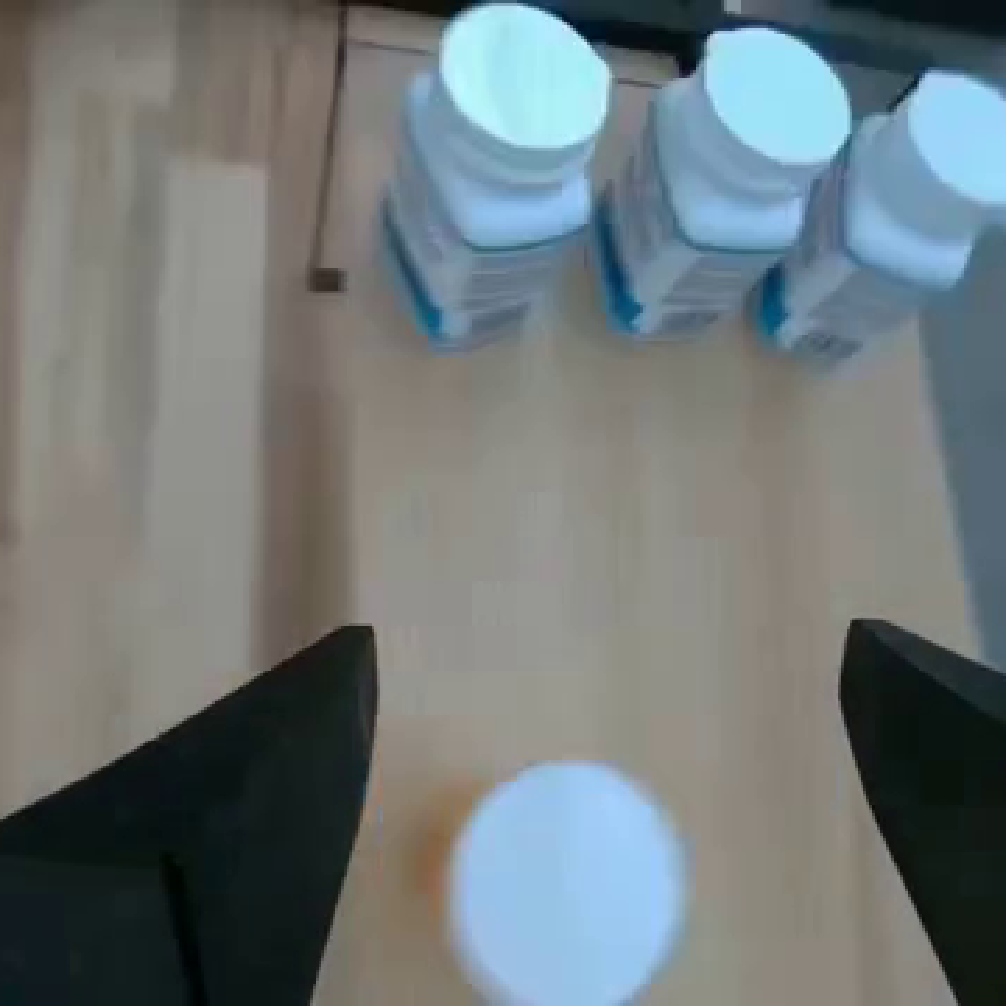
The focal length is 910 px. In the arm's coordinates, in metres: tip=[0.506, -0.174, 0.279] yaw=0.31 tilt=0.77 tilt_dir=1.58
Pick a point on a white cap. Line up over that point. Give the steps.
White cap: at (568, 862)
Going straight down, the gripper lands at: (415, 766)
Gap right in the picture ≈ 0.018 m
Gap up in the picture ≈ -0.023 m
Picture right, in the arm's axes = (cos(yaw), sin(yaw)) = (cos(0.31), sin(0.31)) = (0.952, 0.305)
Picture up, in the arm's axes = (-sin(yaw), cos(yaw)) = (-0.305, 0.952)
Move = gap right * picture right + gap up * picture up = 0.018 * (0.952, 0.305) + (-0.023) * (-0.305, 0.952) = (0.024, -0.016) m
New position = tip + move = (0.506, -0.174) + (0.024, -0.016) = (0.530, -0.190) m
Distance to move = sqrt(0.024^2 + (-0.016)^2) = 0.029 m
Already lined up (within 0.02 m)? 0.029 >= 0.02, so no
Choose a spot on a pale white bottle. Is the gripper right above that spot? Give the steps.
Pale white bottle: at (929, 183)
Going straight down, the gripper lands at: (415, 766)
Gap right in the picture ≈ 0.107 m
Gap up in the picture ≈ 0.137 m
Picture right, in the arm's axes = (cos(yaw), sin(yaw)) = (cos(0.31), sin(0.31)) = (0.952, 0.305)
Picture up, in the arm's axes = (-sin(yaw), cos(yaw)) = (-0.305, 0.952)
Move = gap right * picture right + gap up * picture up = 0.107 * (0.952, 0.305) + 0.137 * (-0.305, 0.952) = (0.060, 0.163) m
New position = tip + move = (0.506, -0.174) + (0.060, 0.163) = (0.566, -0.011) m
Distance to move = sqrt(0.060^2 + 0.163^2) = 0.174 m
Lined up (within 0.02 m)? 0.174 >= 0.02, so no
